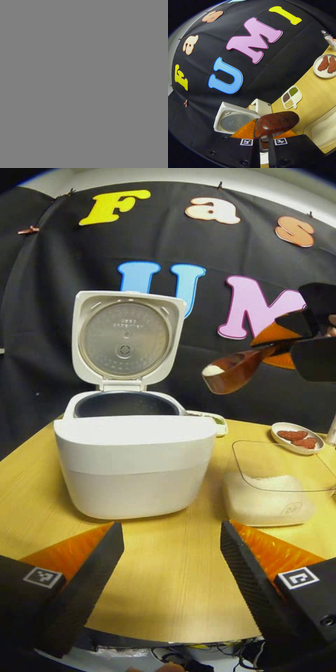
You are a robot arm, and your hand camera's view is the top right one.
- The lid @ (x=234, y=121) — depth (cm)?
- About 31.8 cm
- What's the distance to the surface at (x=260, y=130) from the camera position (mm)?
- About 62 mm
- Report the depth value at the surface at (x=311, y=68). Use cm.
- About 41.6 cm
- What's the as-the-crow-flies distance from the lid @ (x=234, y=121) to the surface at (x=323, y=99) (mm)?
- About 475 mm
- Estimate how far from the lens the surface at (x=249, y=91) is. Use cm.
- About 67.5 cm
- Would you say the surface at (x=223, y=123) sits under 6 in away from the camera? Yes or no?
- No
